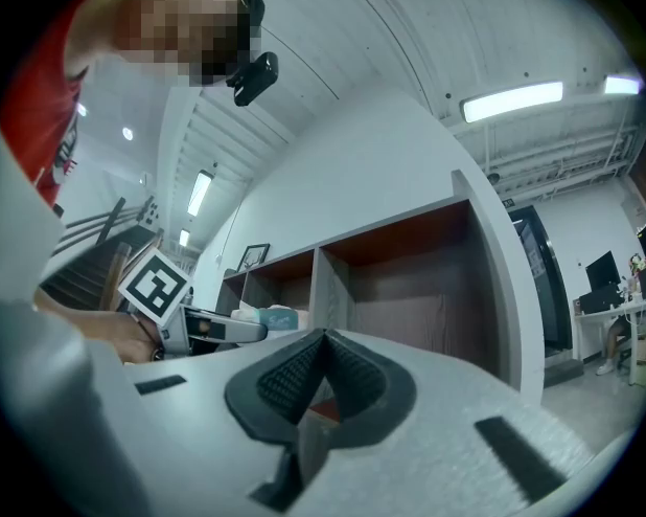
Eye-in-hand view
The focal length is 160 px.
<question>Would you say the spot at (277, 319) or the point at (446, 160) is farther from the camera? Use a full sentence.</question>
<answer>Given the spot at (277, 319) and the point at (446, 160), the farther one from the lens is the point at (446, 160).</answer>
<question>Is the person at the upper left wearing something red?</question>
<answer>Yes, the person is wearing a red top.</answer>
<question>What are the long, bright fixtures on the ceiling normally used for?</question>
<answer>Lighting the room</answer>
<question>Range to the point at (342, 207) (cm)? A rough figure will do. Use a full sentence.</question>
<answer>In camera coordinates, the point at (342, 207) has a depth of 50 cm.</answer>
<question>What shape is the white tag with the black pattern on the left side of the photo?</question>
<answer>The tag is square, and it appears tilted like a diamond.</answer>
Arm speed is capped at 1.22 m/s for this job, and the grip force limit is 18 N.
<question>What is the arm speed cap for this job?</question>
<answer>1.22 m/s</answer>
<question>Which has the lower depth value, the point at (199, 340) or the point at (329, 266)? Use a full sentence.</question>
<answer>Between the point at (199, 340) and the point at (329, 266), the one more in the foreground is the point at (199, 340).</answer>
